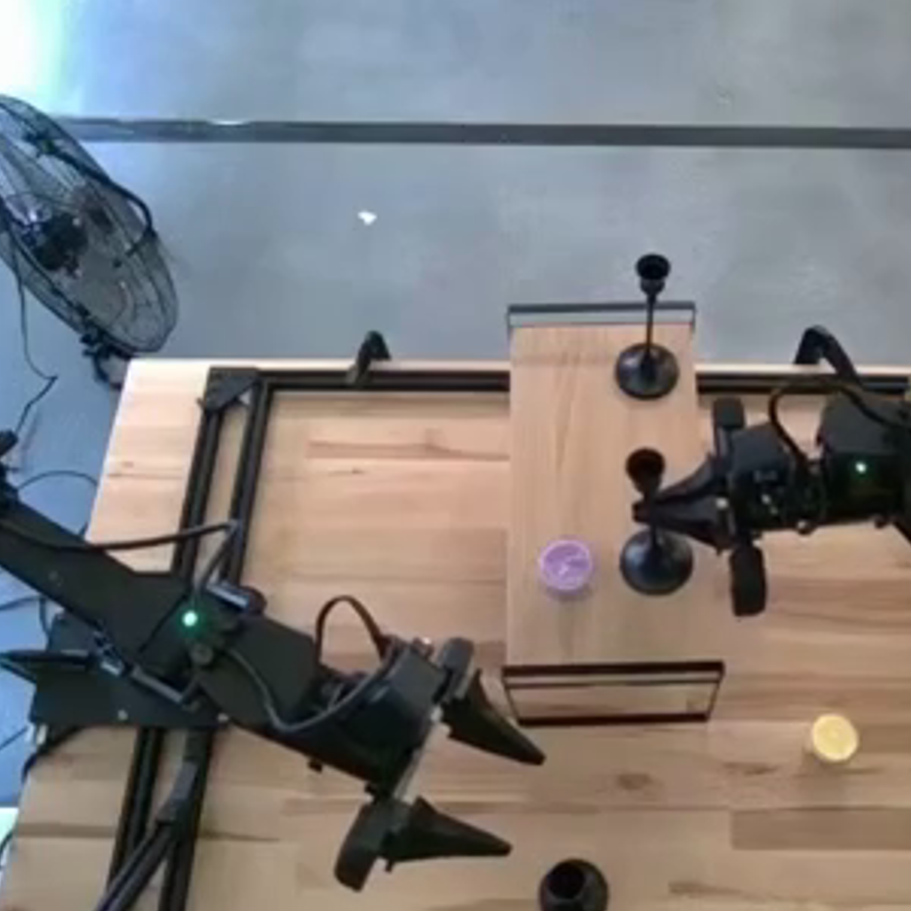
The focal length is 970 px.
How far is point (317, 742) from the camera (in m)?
0.62
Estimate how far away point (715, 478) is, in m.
0.80
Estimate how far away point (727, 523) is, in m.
0.79
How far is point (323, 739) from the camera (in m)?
0.62
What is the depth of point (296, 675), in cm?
55.7
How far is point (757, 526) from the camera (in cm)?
79.6
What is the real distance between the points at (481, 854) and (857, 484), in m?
0.39
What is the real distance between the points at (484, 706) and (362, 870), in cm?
14.4
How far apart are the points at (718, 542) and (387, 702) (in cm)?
32.8
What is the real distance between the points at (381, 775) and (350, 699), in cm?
5.3
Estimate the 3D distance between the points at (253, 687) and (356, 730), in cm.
8.0
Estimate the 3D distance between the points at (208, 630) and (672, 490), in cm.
39.5
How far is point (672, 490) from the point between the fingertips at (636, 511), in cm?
3.6
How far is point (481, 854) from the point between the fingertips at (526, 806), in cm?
4.6
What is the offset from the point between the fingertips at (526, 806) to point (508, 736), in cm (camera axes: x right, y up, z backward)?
-1.4, 4.3, -1.9
